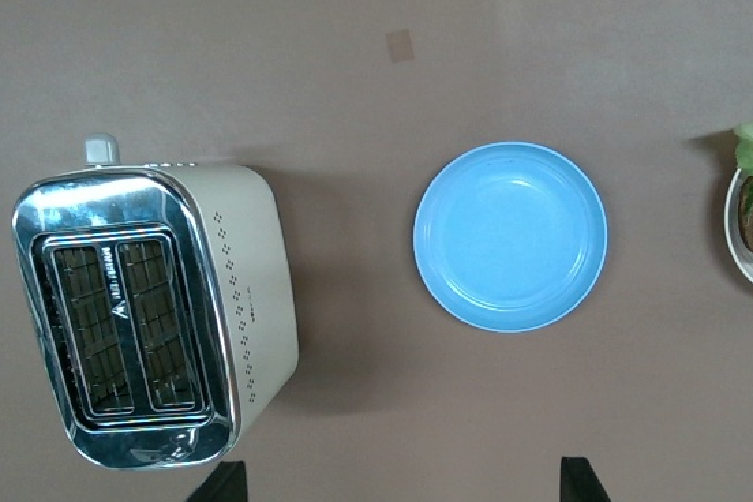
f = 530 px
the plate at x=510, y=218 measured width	20.0 cm.
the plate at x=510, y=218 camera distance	55.6 cm.
